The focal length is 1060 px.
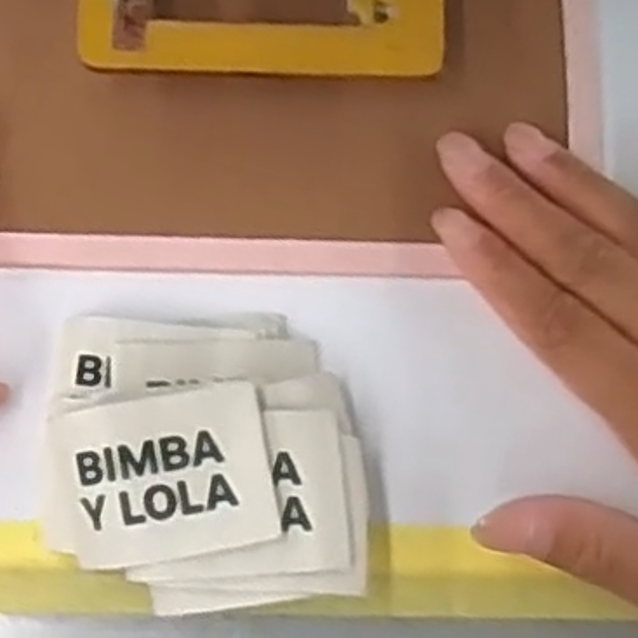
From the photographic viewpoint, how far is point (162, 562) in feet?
0.871

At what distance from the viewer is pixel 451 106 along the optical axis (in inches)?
12.63

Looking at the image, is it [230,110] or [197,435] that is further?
[230,110]

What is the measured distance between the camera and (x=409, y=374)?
0.304 metres

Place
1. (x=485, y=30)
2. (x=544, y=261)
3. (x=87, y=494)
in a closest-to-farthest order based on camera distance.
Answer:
(x=87, y=494) < (x=544, y=261) < (x=485, y=30)

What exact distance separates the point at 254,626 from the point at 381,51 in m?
0.164

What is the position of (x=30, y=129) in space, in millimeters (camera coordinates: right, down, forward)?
(-86, -57, 310)

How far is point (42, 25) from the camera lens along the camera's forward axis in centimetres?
31.6

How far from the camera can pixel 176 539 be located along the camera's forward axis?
0.873 ft

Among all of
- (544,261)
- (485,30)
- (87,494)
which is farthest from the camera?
(485,30)

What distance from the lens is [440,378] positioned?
30.5cm

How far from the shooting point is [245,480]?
0.887 feet

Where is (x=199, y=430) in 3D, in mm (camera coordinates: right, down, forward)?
(-31, 29, 272)

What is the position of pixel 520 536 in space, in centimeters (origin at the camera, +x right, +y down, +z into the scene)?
(5.0, 5.5, 27.3)

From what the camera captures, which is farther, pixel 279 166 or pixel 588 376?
pixel 279 166

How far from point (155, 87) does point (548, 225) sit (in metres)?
0.123

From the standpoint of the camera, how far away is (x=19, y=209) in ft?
0.999

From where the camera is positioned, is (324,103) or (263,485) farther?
(324,103)

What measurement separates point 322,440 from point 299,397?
0.013 m

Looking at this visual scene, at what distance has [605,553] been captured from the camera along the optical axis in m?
0.272

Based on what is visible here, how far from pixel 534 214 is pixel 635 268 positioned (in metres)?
0.031

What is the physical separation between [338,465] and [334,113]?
108mm
